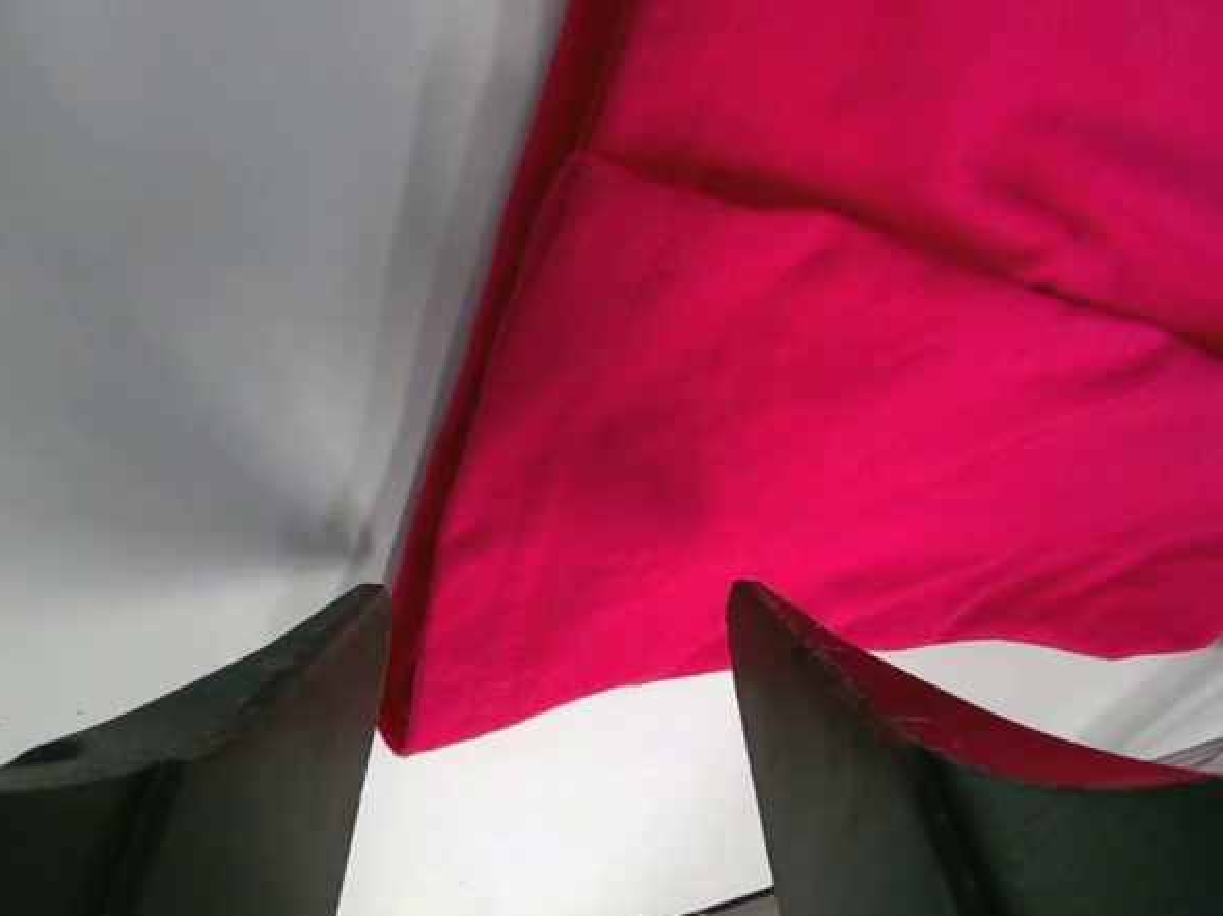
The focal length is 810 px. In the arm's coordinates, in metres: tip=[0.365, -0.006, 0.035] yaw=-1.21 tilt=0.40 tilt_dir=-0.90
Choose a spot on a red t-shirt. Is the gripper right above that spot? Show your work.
Red t-shirt: at (518, 665)
Where the gripper would land: (521, 533)
Error right in the picture ≈ -0.004 m
Error up in the picture ≈ -0.044 m
Picture right, in the arm's axes = (cos(yaw), sin(yaw)) = (cos(-1.21), sin(-1.21)) = (0.353, -0.936)
Picture up, in the arm's axes = (-sin(yaw), cos(yaw)) = (0.936, 0.353)
Move = error right · picture right + error up · picture up = -0.004 · (0.353, -0.936) + (-0.044) · (0.936, 0.353) = (-0.043, -0.012) m
New position = tip + move = (0.365, -0.006) + (-0.043, -0.012) = (0.322, -0.018) m
Distance to move = √((-0.043)² + (-0.012)²) = 0.045 m
Lined up (within 0.02 m)? 0.045 ≥ 0.02, so no
